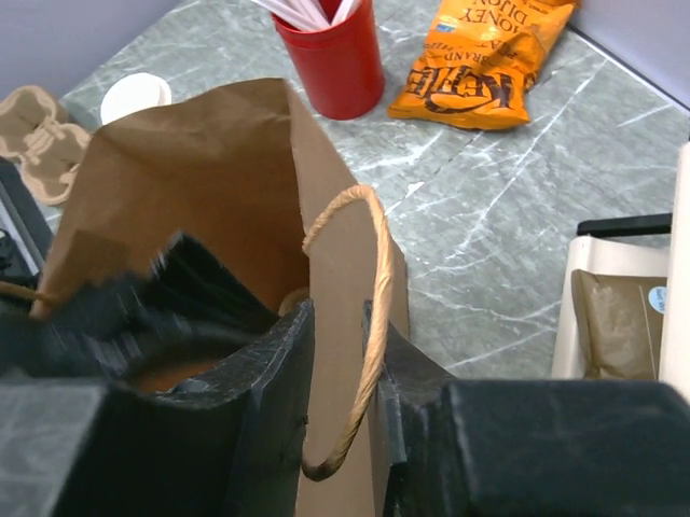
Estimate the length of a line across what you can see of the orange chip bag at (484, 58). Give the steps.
True size ≈ 14.8 cm
Opposite edges: (427, 35), (535, 79)
Size in pixels = √((535 − 427)² + (79 − 35)²) = 117 px
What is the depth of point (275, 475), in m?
0.088
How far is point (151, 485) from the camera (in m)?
0.043
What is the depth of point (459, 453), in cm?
3.6
